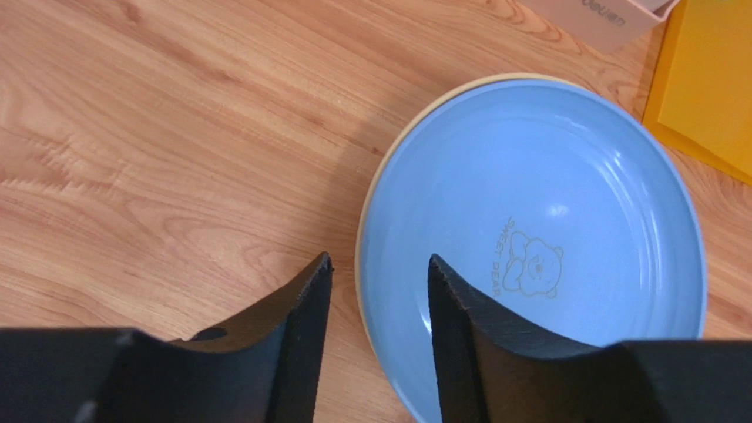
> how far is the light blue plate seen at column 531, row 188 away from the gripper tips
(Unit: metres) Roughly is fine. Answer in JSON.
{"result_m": 0.12}
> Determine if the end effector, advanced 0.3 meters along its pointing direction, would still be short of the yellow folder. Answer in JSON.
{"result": false}
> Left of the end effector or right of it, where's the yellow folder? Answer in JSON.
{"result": "right"}
